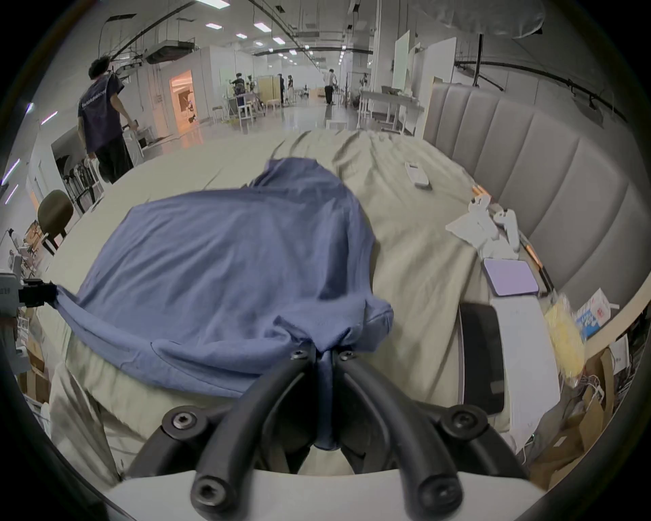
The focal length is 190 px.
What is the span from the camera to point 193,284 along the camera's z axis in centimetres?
24.3

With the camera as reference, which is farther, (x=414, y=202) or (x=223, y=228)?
(x=414, y=202)

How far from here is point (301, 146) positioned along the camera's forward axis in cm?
61.2

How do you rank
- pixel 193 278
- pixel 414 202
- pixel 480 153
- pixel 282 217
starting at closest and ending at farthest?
pixel 193 278 < pixel 282 217 < pixel 414 202 < pixel 480 153

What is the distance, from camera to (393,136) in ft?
2.606

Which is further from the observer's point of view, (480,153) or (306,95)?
(306,95)

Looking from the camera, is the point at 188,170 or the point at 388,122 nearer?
the point at 188,170

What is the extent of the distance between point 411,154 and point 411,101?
2.877m

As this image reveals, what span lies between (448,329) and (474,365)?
0.062 m

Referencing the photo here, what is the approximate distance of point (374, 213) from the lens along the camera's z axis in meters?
0.352

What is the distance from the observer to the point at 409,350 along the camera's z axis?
0.195 m

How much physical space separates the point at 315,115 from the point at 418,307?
5088 millimetres

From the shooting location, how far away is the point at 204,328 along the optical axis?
20.4 centimetres

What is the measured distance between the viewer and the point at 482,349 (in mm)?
179

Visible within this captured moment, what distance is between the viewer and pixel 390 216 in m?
0.349

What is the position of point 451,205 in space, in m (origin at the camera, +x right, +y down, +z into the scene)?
(0.306, -0.135, 0.395)

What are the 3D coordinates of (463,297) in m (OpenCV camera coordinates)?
(0.204, 0.054, 0.236)

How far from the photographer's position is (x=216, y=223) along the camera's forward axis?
1.087 feet

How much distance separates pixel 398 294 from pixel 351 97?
7226 mm

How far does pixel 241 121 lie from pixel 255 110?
1024 mm

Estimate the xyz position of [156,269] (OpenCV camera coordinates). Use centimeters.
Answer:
(-29.7, 1.6, 25.3)

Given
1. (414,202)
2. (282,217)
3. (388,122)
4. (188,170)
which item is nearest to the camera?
(282,217)

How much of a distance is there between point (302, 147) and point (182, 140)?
17.558ft
